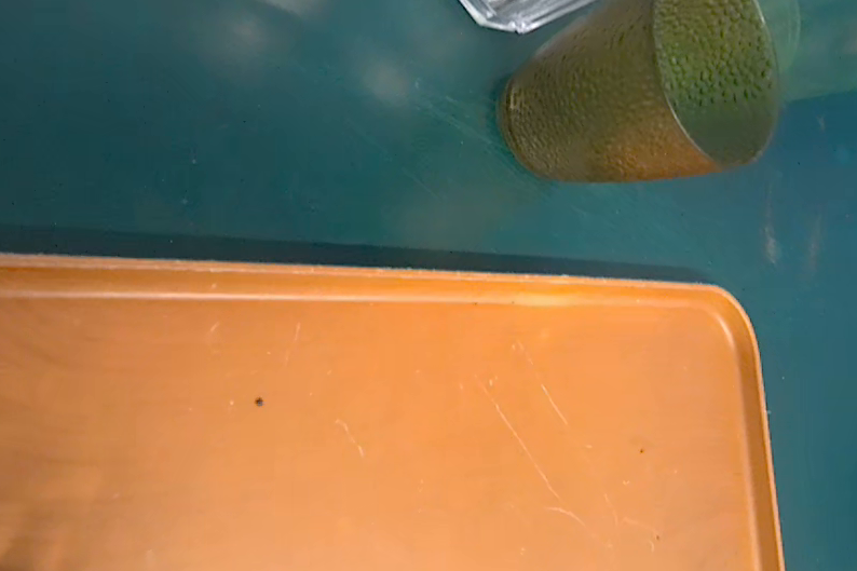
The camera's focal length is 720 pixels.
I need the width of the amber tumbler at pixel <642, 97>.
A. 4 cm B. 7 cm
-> B.
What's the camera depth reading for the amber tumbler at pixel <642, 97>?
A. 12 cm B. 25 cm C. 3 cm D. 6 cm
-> B.
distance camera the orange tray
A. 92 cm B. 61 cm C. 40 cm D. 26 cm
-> D.
